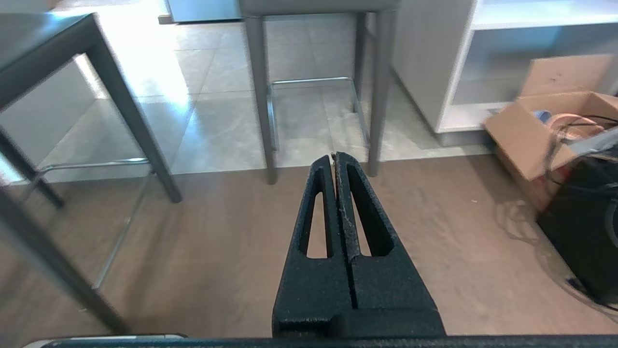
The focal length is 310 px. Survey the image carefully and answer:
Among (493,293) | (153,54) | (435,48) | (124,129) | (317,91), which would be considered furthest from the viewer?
(153,54)

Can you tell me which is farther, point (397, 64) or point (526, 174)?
point (397, 64)

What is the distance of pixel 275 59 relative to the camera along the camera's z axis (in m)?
1.88

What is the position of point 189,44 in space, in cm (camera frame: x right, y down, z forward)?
(-82.4, -87.3, 207.9)

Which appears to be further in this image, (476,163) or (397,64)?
(397,64)

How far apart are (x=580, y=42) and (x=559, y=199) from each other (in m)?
0.72

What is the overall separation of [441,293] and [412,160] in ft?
1.70

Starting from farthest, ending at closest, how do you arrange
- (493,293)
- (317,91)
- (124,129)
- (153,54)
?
(153,54), (317,91), (124,129), (493,293)

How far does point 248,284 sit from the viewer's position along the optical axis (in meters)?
0.82

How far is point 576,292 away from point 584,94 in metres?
0.68

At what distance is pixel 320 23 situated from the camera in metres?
2.32

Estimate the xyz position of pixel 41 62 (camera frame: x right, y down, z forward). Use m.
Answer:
(-0.450, -0.186, 0.515)

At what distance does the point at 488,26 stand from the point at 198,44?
1.80m

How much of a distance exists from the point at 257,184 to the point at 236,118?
448mm

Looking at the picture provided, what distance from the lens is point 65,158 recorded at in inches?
47.51

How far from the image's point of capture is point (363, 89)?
158.8 cm

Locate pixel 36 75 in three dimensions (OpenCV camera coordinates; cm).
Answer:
(-45.1, -16.2, 50.6)

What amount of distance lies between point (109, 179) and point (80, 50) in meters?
0.64

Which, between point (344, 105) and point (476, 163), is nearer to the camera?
point (476, 163)

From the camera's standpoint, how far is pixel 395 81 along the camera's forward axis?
1.60 meters

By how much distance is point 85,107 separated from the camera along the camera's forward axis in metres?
1.47

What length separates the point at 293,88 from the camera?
1.60 m

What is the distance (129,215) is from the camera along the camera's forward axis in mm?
1001
